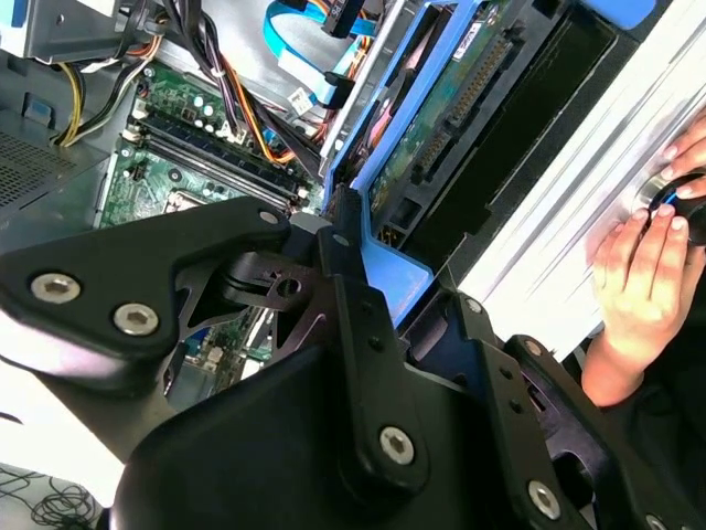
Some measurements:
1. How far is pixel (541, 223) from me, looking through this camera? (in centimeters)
43.0 centimeters
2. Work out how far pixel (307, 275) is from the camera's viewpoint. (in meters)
0.110 meters
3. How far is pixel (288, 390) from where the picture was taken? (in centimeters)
7.2 centimeters
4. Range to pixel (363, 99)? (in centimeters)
23.1 centimeters
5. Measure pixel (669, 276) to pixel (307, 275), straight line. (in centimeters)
40.1 centimeters
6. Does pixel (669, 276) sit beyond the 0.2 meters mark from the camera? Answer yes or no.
yes
